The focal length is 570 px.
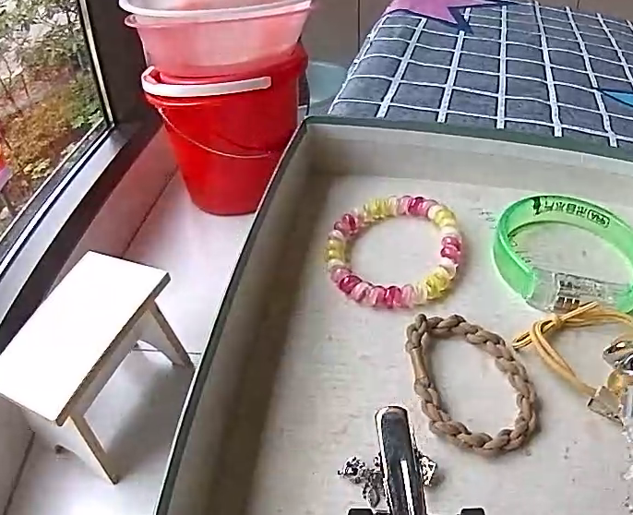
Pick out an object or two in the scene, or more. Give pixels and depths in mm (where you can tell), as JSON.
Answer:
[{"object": "braided tan band", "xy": [474, 396]}, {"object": "green bangle", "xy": [574, 255]}, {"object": "red bucket", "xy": [228, 137], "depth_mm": 1104}, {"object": "yellow cord charm", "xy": [606, 359]}, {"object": "small white stool", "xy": [89, 359], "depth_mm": 722}, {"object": "pink-yellow bead bracelet", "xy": [396, 255]}]

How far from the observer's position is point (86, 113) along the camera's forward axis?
1.150 m

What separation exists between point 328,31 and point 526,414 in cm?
152.7

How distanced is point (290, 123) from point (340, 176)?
2.903ft

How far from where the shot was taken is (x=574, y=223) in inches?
10.68

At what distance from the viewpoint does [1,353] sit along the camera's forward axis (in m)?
0.751

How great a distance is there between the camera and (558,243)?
0.865ft

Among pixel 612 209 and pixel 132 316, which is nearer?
pixel 612 209

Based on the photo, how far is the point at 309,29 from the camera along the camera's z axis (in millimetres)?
1539

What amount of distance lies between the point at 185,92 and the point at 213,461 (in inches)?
37.75

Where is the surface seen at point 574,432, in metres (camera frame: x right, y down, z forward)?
(0.093, 0.061, 0.183)

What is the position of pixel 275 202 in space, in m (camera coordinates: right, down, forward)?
(-0.018, -0.024, 0.251)

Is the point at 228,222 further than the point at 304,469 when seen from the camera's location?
Yes

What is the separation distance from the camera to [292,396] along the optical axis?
208mm

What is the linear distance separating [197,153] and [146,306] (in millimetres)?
439

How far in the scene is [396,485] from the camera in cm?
12.1

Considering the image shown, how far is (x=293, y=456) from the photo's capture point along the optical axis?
189 mm

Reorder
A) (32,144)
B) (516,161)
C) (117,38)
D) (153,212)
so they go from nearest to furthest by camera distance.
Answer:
(516,161)
(32,144)
(117,38)
(153,212)
